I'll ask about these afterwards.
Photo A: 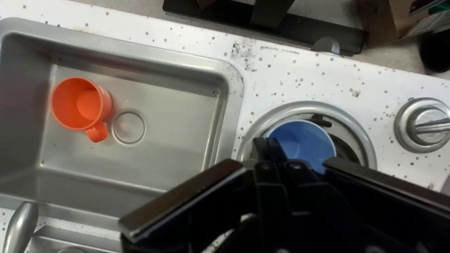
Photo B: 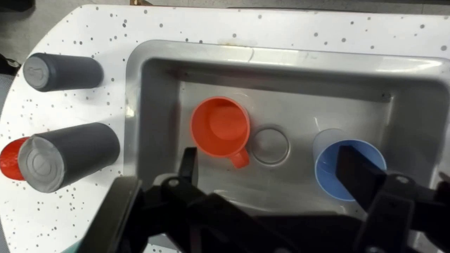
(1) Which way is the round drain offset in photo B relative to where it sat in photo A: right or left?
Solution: right
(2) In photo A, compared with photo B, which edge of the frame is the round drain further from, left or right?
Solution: right
